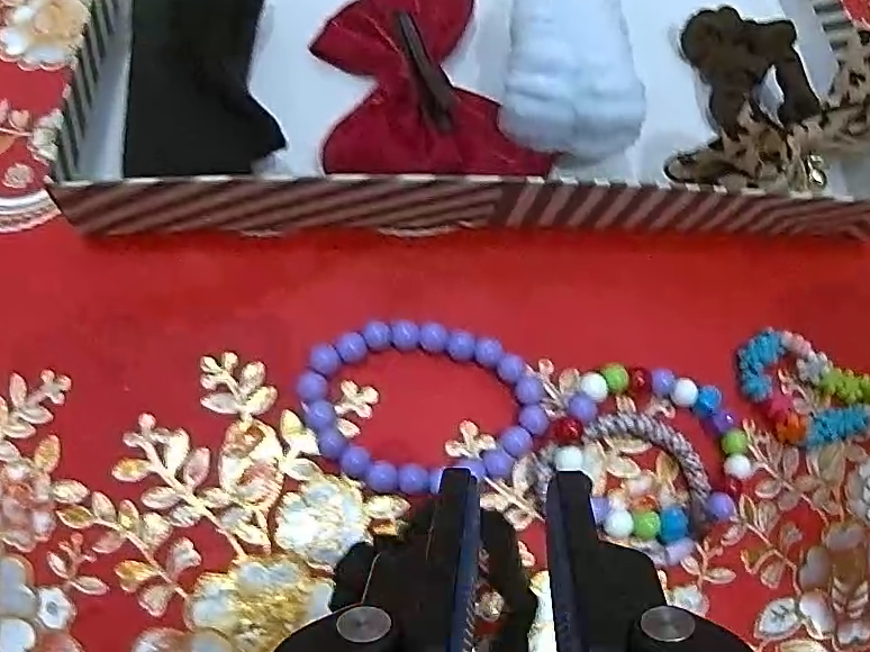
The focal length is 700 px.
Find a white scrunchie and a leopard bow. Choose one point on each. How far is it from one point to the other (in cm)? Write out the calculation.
White scrunchie: at (572, 80), depth: about 22.6 cm
Leopard bow: at (796, 133), depth: about 26.8 cm
Gap across the image: about 10.0 cm
Depth gap = 26.8 - 22.6 = 4.2 cm
Distance = sqrt(gap across the image^2 + depth gap^2) = sqrt(10.0^2 + 4.2^2) = 10.8 cm
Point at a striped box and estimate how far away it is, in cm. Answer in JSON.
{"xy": [470, 213], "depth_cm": 22.8}
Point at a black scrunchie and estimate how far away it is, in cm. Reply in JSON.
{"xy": [515, 612], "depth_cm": 20.2}
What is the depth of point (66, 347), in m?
0.196
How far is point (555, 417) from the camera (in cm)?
22.5
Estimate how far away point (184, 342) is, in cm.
20.7
